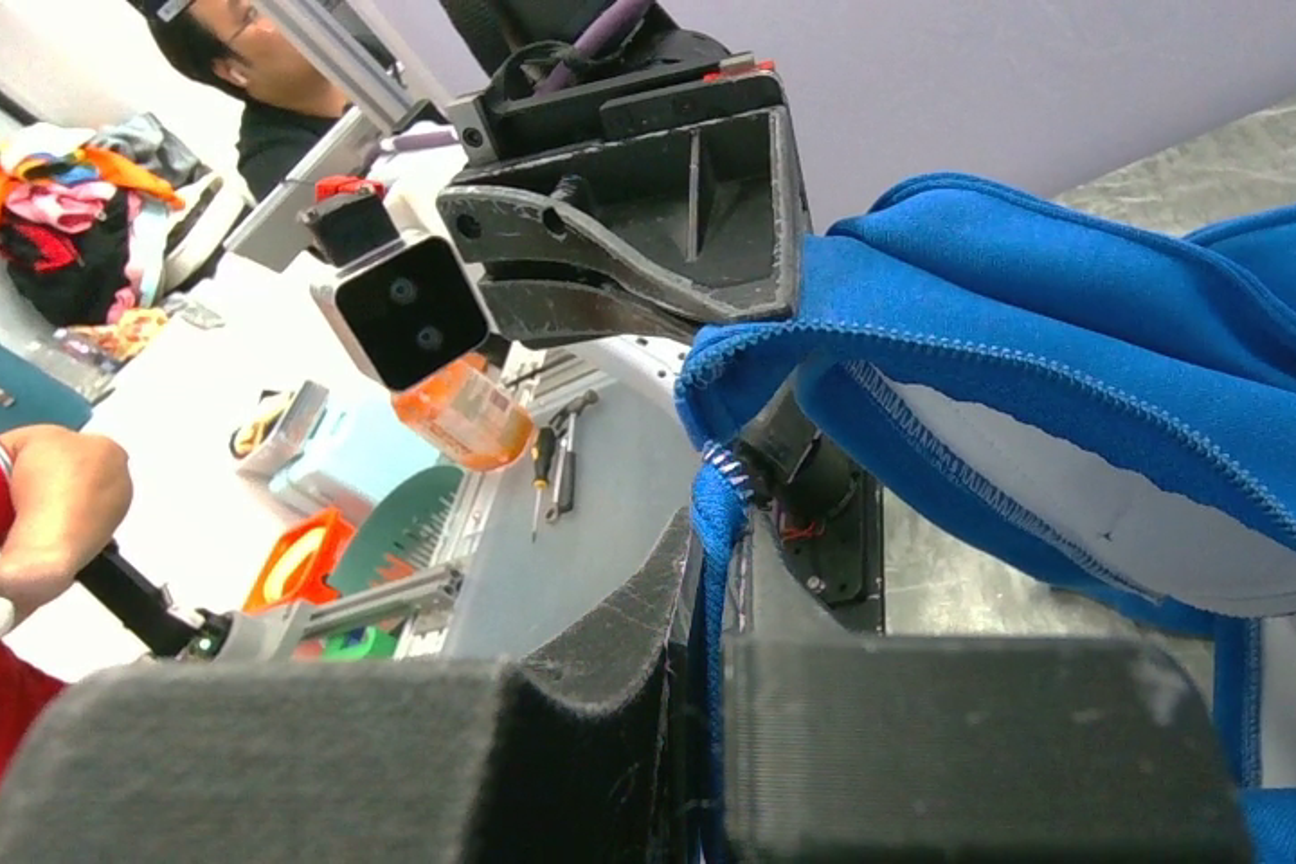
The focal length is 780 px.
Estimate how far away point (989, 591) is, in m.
0.509
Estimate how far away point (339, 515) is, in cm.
236.3
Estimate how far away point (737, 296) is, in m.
0.162
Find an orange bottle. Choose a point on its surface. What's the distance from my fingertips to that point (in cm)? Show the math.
Where the fingertips would meet: pixel (730, 526), depth ≈ 14.9 cm
Orange bottle: pixel (458, 405), depth ≈ 88.2 cm
Forward = object depth - fingertip depth = 88.2 - 14.9 = 73.3 cm
Right of the fingertips ≈ -33.7 cm
Down from the fingertips ≈ -4.4 cm
Straight-line distance = sqrt(forward^2 + right^2 + down^2) = sqrt(73.3^2 + (-33.7)^2 + (-4.4)^2) = 80.8 cm
